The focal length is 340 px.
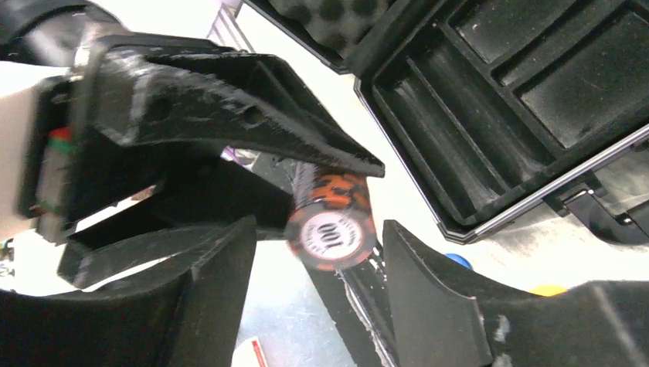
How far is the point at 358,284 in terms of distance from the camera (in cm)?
41.9

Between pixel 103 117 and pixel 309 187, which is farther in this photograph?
pixel 309 187

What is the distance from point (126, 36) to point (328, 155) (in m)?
0.082

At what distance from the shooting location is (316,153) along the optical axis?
0.141 m

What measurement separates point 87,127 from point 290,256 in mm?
438

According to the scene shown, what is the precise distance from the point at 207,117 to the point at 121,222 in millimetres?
54

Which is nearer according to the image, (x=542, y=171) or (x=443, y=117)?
(x=542, y=171)

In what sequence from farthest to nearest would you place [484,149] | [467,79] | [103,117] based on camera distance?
[467,79], [484,149], [103,117]

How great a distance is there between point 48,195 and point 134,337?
6.8 cm

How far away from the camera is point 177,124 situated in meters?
0.098

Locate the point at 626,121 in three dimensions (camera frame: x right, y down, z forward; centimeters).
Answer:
(20.2, -4.1, 21.7)

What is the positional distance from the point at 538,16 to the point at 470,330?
12.98 inches

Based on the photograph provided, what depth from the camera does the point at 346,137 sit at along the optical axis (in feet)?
0.570

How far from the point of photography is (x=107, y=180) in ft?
0.367

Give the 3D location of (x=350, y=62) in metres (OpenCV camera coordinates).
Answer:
(0.029, -0.134, 0.369)

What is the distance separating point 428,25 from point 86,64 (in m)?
0.327

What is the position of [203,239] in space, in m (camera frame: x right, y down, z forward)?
(-0.051, 0.024, 0.143)

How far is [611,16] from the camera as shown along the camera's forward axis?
24.8cm

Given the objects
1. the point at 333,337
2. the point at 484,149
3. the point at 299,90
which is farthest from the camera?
the point at 333,337

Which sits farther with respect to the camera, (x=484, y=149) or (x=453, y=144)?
(x=453, y=144)

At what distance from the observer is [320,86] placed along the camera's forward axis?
48.8cm

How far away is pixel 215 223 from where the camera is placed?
143 mm

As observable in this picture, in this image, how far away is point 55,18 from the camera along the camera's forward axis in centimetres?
12.1
